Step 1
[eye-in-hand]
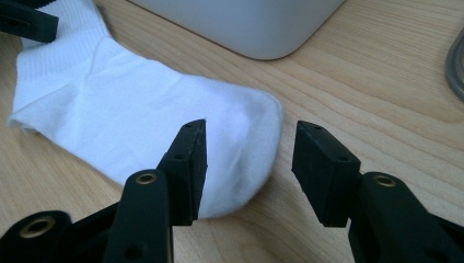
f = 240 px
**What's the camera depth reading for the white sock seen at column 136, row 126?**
~154mm

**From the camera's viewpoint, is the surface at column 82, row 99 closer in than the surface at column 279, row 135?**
no

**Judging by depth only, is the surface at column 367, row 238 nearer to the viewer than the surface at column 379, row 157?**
yes

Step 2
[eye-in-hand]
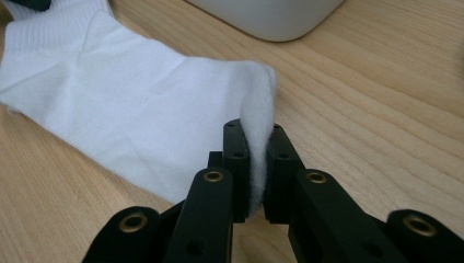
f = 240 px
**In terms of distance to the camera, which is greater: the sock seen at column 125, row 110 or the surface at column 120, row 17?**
the surface at column 120, row 17

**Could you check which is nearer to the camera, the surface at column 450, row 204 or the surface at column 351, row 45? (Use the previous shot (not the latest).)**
the surface at column 450, row 204

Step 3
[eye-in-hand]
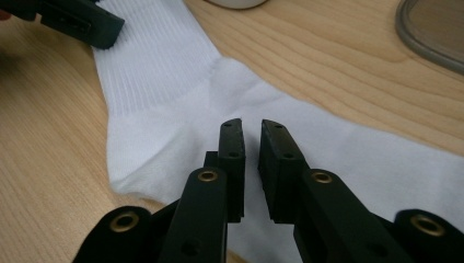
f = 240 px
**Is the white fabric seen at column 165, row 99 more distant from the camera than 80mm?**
yes

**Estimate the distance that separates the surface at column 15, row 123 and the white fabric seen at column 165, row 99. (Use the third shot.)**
~96mm

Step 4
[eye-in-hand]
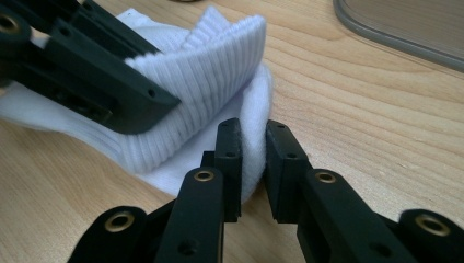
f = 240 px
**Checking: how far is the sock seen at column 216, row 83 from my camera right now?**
~94mm

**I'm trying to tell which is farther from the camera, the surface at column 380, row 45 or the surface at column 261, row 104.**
the surface at column 380, row 45

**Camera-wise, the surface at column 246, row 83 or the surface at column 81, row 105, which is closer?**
the surface at column 81, row 105

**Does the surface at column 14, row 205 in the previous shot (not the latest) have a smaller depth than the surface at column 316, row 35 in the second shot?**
yes

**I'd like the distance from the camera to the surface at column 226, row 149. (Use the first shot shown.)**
~133mm

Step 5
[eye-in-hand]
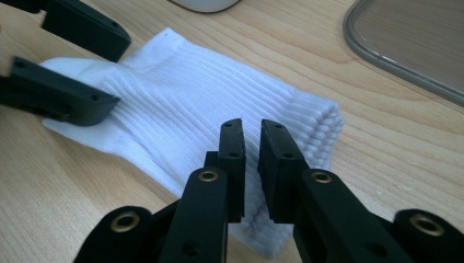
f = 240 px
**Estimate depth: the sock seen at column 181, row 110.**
~126mm

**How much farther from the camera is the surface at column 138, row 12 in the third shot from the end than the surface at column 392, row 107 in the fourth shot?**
56mm

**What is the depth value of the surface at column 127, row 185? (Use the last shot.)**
~127mm

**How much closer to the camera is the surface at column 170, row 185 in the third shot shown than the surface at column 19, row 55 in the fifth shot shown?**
81mm

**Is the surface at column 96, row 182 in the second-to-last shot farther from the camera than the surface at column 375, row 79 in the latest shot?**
no

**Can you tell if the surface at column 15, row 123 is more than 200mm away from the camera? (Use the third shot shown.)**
no

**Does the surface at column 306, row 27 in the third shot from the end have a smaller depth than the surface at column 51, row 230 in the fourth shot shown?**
no

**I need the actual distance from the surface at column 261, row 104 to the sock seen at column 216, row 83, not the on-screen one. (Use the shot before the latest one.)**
~23mm

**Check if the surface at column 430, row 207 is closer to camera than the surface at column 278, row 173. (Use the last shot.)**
no

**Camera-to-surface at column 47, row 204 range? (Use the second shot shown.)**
~122mm

